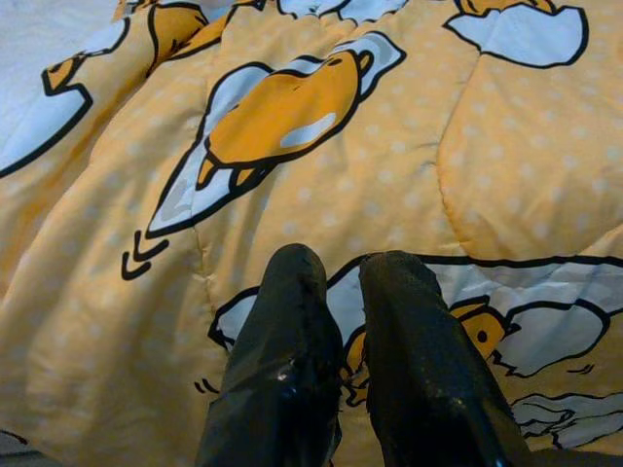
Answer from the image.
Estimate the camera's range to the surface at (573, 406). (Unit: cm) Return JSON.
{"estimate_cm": 43}
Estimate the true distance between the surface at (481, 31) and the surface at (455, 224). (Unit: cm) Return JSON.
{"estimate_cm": 22}
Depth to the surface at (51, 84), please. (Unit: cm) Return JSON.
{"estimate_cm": 31}
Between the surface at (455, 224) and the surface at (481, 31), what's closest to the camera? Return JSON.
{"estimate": "surface at (455, 224)"}
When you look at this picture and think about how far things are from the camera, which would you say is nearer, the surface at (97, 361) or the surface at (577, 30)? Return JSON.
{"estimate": "surface at (97, 361)"}
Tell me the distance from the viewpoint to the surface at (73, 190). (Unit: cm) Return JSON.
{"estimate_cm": 29}
